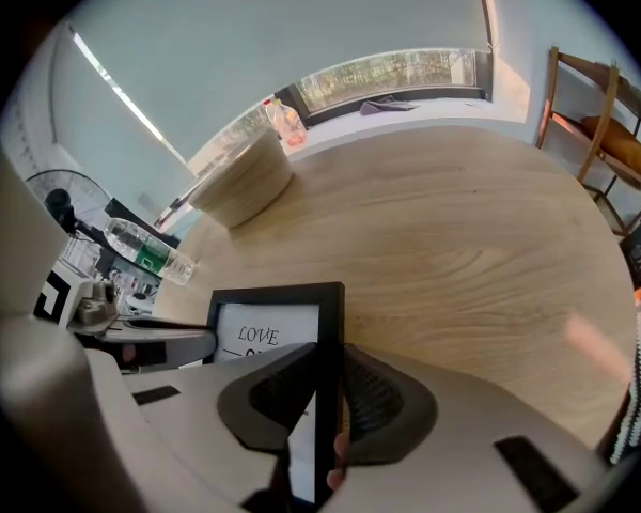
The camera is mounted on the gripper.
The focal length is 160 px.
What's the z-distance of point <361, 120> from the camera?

22.4 inches.

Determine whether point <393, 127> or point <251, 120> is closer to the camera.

Point <393, 127>.

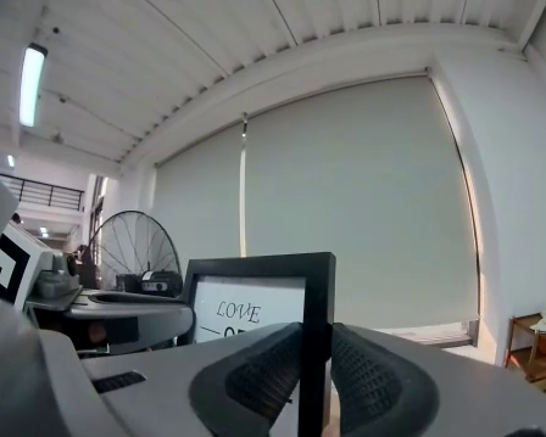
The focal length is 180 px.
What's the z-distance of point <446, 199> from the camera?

38.6 inches.

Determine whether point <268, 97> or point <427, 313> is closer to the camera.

Point <427, 313>.

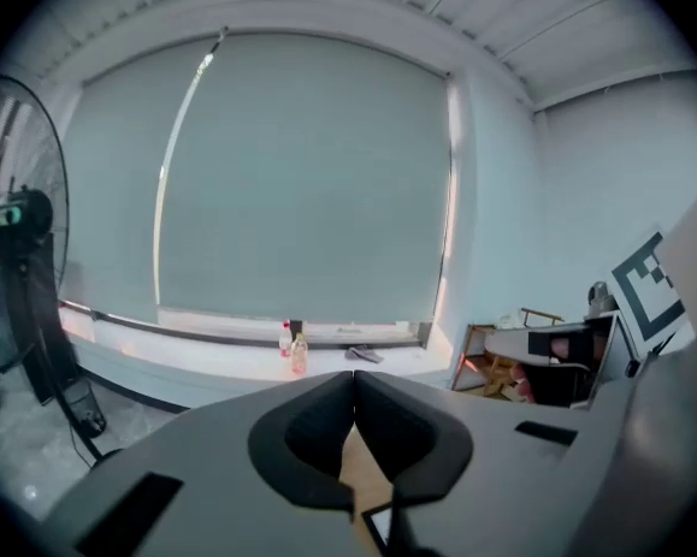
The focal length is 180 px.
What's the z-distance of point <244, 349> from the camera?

42.9 inches.

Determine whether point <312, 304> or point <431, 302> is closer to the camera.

Point <312, 304>.

